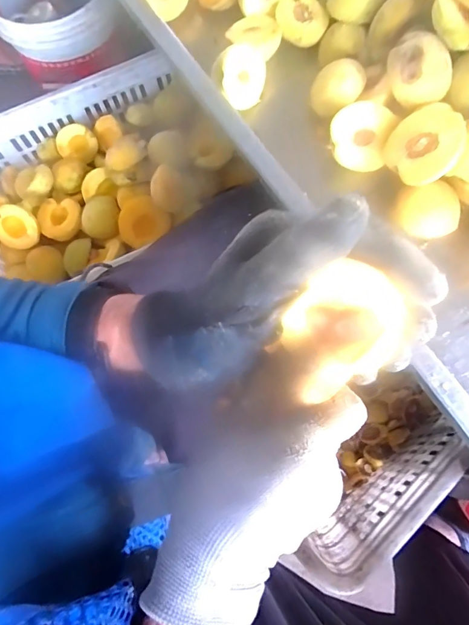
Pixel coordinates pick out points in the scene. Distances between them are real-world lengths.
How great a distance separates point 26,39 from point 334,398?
945 mm

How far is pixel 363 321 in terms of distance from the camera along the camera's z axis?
0.20 meters

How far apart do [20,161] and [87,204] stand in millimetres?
208

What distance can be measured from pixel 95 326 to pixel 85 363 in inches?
0.87

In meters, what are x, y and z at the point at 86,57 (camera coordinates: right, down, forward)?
(-0.308, -0.528, 0.854)

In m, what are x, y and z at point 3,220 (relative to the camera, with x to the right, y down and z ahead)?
(-0.369, -0.147, 0.658)

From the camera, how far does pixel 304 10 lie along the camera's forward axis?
0.50 m

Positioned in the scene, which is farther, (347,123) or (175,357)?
(347,123)

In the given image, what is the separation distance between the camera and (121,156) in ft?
2.09

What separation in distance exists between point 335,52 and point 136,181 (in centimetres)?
33.8

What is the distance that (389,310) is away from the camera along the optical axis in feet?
0.64

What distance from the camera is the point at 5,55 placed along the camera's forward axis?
103.8 centimetres

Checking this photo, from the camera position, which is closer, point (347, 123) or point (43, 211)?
point (347, 123)

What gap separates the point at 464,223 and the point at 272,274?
36.4 centimetres

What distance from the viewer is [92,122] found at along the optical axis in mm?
764

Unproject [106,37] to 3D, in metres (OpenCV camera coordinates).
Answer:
(-0.255, -0.549, 0.820)

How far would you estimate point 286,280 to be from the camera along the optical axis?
0.577ft

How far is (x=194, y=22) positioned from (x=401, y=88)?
0.34 m

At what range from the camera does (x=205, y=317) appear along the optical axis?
7.71 inches

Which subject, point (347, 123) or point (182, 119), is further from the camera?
point (182, 119)

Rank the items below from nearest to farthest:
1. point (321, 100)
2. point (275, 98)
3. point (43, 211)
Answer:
point (321, 100)
point (275, 98)
point (43, 211)

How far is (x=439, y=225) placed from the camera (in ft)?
1.42

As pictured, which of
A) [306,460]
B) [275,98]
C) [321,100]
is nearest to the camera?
[306,460]
